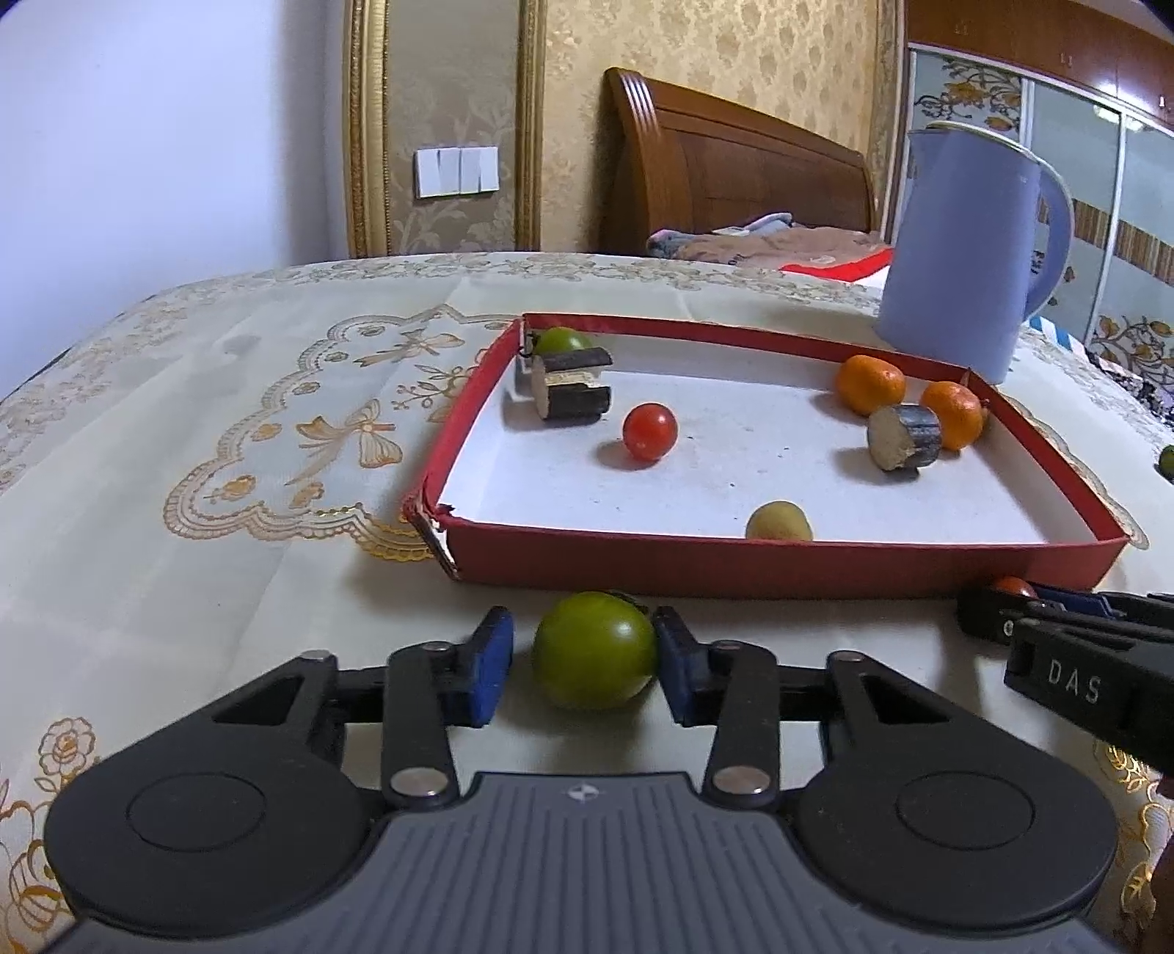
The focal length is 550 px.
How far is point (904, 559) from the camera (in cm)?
16.6
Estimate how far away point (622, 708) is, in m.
0.150
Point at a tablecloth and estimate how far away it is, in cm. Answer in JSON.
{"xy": [221, 528], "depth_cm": 20.3}
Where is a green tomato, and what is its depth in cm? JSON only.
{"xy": [593, 650], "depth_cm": 13.0}
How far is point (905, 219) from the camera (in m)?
0.414
